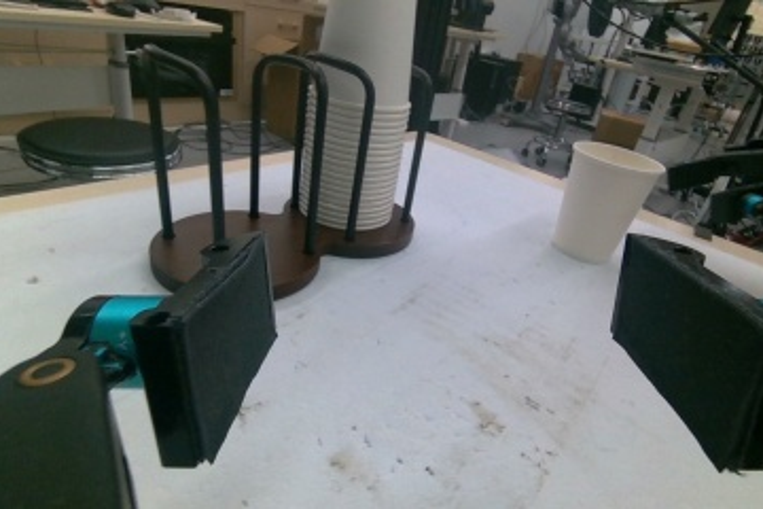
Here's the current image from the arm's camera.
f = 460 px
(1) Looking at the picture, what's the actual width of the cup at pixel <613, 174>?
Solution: around 6.0 centimetres
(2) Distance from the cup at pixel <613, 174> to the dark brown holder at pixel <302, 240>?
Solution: around 24.8 centimetres
